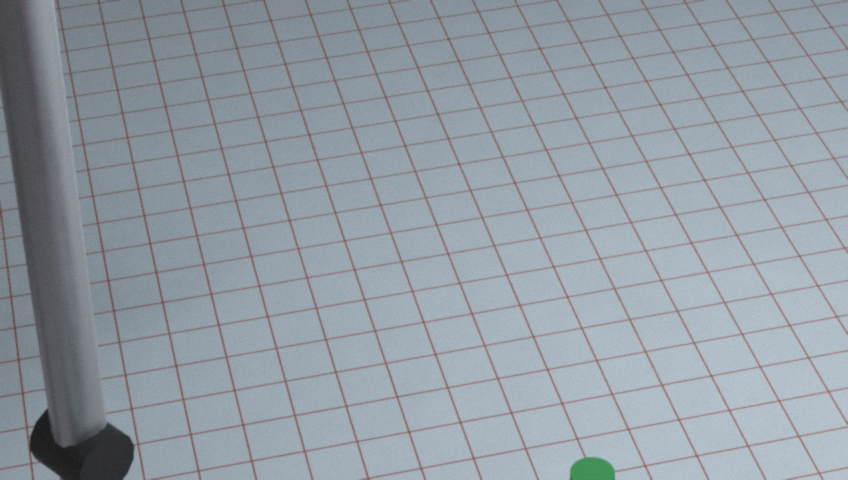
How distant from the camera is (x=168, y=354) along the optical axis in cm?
172.2

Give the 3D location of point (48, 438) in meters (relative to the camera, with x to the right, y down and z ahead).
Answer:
(-0.276, 0.146, 1.485)

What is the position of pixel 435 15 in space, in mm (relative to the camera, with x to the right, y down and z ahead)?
(12, -238, 2135)

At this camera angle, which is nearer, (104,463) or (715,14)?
(104,463)

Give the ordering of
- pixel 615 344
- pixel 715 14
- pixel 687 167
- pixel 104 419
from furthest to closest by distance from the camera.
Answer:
pixel 715 14 > pixel 687 167 > pixel 615 344 > pixel 104 419

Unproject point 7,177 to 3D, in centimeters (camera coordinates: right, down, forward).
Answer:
(-39.8, -6.0, 192.9)

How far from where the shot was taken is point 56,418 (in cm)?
146.2

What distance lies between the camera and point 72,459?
147.0 cm

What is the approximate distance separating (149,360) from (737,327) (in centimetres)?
50.3

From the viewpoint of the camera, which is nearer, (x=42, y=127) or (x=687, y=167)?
(x=42, y=127)

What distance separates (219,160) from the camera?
194.1 centimetres

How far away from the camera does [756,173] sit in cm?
190.1

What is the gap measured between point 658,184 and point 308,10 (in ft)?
1.54

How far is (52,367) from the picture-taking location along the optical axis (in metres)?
1.43

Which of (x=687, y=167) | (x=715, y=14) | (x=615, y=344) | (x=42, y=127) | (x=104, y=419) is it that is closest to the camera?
(x=42, y=127)

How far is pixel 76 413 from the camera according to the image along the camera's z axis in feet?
4.77

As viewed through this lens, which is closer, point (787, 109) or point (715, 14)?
point (787, 109)

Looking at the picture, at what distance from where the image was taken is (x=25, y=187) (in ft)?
4.39

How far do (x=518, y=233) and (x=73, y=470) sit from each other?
1.748 ft

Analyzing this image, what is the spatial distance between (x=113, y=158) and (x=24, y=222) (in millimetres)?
594

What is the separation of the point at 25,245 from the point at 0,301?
0.42 meters

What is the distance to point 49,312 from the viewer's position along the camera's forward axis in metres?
1.40

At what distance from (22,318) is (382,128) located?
1.363 ft
